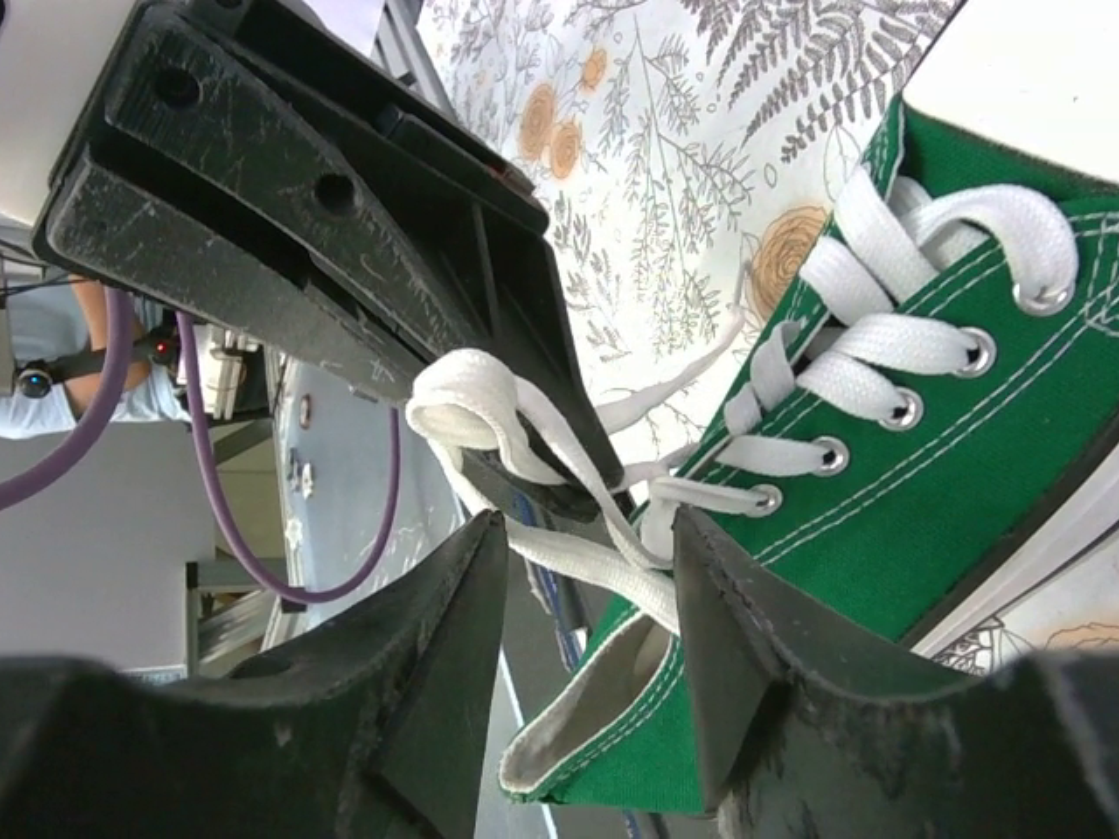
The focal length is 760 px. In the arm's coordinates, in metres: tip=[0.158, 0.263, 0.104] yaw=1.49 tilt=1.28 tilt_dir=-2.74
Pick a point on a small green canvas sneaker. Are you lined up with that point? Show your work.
Small green canvas sneaker: pixel (1035, 324)
Spot straight below the gripper: (768, 521)
Error right in the picture ≈ 0.057 m
Error up in the picture ≈ 0.036 m
Picture right, in the arm's axes = (cos(yaw), sin(yaw)) = (cos(1.49), sin(1.49)) = (0.081, 0.997)
Picture up, in the arm's axes = (-sin(yaw), cos(yaw)) = (-0.997, 0.081)
Move = error right × picture right + error up × picture up = 0.057 × (0.081, 0.997) + 0.036 × (-0.997, 0.081) = (-0.031, 0.060) m
Goal = tip + move = (0.158, 0.263) + (-0.031, 0.060) = (0.127, 0.323) m
Distance to move = √((-0.031)² + 0.060²) = 0.068 m
Lined up (within 0.02 m)? 0.068 ≥ 0.02, so no
